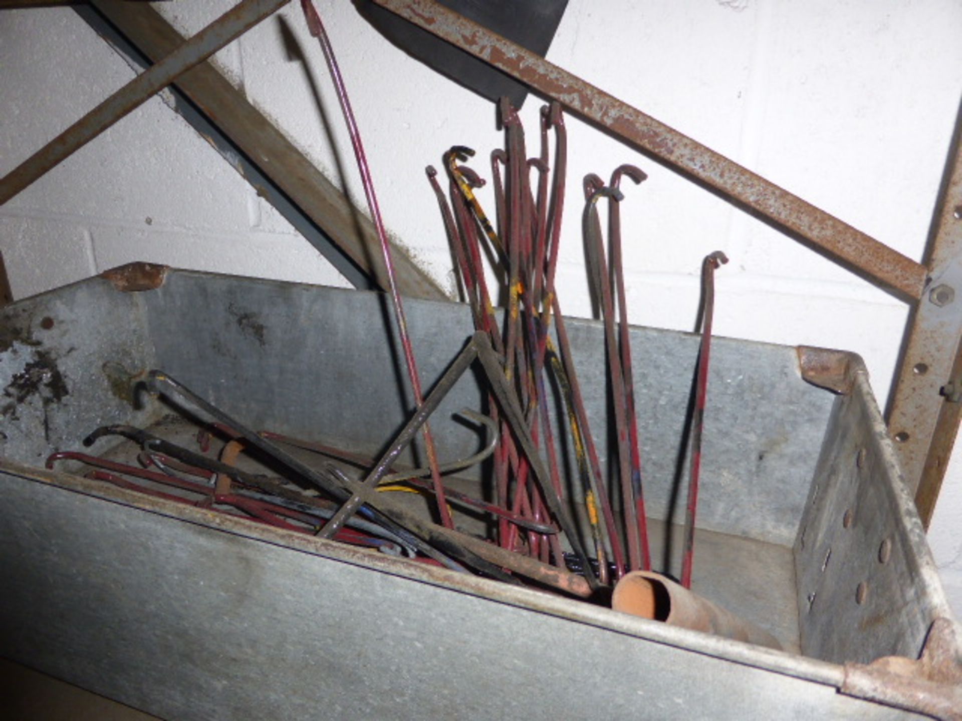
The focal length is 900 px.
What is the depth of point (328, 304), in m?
1.179
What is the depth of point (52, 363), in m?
1.188
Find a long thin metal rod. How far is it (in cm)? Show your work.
Position in the image: (272, 451)
Edges: (145, 384), (469, 561)
Size in pixels = sqrt((469 - 145)**2 + (561 - 384)**2) = 369 px
Real size ~ 39.4 cm
Depth = focal length * real size / size in pixels = 900 * 39.4 / 369 = 96.1 cm
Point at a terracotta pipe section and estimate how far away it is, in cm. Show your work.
Position in the image: (682, 608)
Edges: (615, 587), (780, 644)
Size in pixels = sqrt((780 - 615)**2 + (644 - 587)**2) = 175 px
Real size ~ 14.2 cm
Depth = focal length * real size / size in pixels = 900 * 14.2 / 175 = 73.0 cm
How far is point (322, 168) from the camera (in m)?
1.258
